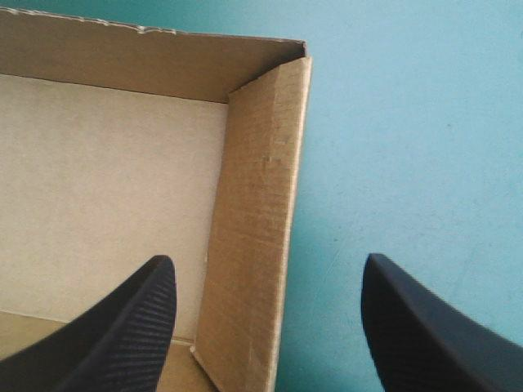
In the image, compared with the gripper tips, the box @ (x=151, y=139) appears higher.
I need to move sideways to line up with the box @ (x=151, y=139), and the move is 8.2 centimeters to the left.
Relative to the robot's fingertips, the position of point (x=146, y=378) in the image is lower.
